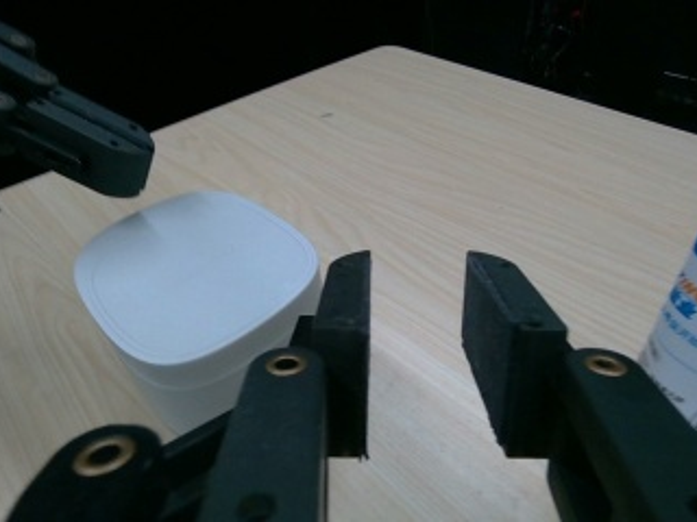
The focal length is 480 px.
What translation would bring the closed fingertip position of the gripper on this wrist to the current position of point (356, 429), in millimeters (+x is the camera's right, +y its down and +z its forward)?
(-15, 22, -31)

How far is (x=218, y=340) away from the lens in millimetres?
146

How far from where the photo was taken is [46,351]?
0.298 meters

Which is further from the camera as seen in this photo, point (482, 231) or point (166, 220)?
point (482, 231)

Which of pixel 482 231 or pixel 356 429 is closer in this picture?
pixel 356 429

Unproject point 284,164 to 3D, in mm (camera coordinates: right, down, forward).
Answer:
(-59, -90, 444)

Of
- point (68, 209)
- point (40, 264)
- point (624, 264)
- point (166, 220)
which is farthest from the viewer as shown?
point (68, 209)

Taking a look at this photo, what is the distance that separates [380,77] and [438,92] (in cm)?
8.3

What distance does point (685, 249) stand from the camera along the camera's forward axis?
327 mm

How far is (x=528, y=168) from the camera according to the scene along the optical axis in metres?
0.415

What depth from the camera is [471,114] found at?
0.499 metres

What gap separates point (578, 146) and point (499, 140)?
7.4cm

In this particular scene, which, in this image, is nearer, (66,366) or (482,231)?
(66,366)

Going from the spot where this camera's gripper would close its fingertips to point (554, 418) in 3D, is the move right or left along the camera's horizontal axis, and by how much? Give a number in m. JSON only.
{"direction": "right", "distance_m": 0.018}

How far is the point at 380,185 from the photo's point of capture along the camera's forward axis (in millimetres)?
407

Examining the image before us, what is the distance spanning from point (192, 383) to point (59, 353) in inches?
7.62

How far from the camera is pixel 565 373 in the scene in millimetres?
70

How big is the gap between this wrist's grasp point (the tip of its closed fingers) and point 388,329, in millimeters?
183

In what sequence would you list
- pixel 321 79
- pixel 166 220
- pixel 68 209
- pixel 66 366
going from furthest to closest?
1. pixel 321 79
2. pixel 68 209
3. pixel 66 366
4. pixel 166 220

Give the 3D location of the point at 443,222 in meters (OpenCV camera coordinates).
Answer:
(0.074, -0.030, 0.364)

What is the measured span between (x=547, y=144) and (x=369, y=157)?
0.174 meters

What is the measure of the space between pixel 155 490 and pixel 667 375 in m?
0.135

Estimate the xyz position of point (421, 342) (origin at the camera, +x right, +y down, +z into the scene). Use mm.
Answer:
(44, 49, 282)

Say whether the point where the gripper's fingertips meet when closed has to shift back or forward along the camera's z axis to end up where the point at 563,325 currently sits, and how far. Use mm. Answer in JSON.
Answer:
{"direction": "back", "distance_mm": 36}

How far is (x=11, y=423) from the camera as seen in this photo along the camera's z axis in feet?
0.863

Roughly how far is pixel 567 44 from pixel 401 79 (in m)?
1.552

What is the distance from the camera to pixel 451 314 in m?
0.296
